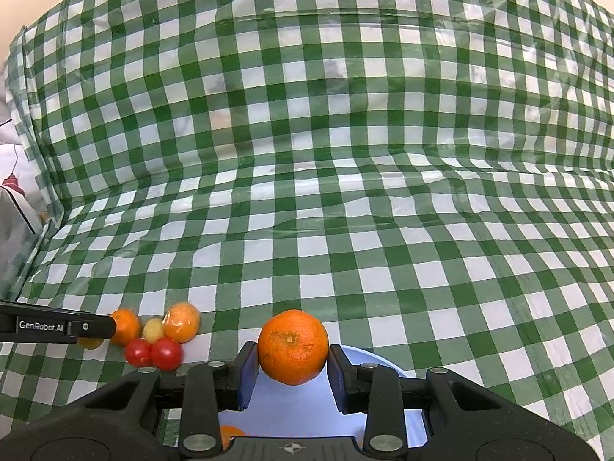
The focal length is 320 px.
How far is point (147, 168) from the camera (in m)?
0.475
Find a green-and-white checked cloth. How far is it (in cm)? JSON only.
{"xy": [417, 171], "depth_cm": 43.0}
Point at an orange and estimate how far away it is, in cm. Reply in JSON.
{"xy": [292, 341], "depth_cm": 13.4}
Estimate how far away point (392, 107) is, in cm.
43.2
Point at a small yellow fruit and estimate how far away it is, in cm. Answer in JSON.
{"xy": [153, 333], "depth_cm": 28.8}
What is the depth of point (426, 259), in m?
0.327
